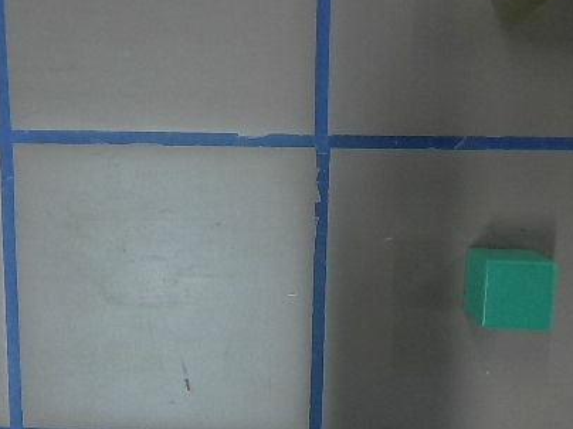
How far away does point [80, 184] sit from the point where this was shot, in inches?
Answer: 19.7 in
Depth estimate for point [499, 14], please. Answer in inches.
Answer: 19.0 in
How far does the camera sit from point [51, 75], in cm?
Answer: 48.9 cm
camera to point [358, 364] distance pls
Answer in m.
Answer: 0.519 m
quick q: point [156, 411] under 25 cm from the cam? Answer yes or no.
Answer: no
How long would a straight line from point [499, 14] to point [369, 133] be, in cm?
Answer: 12.7 cm
